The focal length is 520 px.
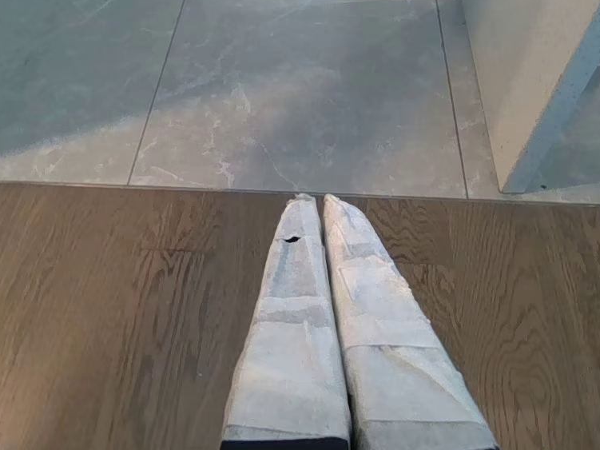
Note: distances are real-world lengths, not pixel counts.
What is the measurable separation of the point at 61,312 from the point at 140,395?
19.4 cm

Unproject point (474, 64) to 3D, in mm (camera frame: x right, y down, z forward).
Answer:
(372, -344, 1149)

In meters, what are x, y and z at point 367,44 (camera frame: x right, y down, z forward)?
(0.146, -0.402, 1.186)

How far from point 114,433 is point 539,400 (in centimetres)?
59.1

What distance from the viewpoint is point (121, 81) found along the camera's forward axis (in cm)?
111.1

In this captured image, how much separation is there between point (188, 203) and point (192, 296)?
18.7 cm

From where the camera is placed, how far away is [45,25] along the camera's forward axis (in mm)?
1224

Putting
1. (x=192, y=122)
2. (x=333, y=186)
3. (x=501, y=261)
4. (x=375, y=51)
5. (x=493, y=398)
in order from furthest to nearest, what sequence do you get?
(x=375, y=51)
(x=192, y=122)
(x=333, y=186)
(x=501, y=261)
(x=493, y=398)

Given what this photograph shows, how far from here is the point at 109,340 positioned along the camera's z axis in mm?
770

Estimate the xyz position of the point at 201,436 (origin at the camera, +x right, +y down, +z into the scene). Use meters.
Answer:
(-0.135, 0.287, 0.692)

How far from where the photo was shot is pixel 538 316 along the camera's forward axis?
0.808 m

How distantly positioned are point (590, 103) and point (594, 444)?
0.678m

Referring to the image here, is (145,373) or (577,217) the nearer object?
(145,373)

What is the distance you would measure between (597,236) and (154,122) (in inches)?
32.70

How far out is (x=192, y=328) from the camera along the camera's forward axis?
0.785m

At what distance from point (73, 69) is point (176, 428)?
2.709 ft

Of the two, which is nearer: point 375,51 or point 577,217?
point 577,217

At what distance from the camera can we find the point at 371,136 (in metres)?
1.021

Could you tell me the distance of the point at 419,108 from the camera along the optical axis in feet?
3.499

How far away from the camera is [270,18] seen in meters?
1.241

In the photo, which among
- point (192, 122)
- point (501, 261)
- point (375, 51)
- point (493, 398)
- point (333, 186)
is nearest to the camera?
point (493, 398)

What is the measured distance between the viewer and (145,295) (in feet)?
2.672
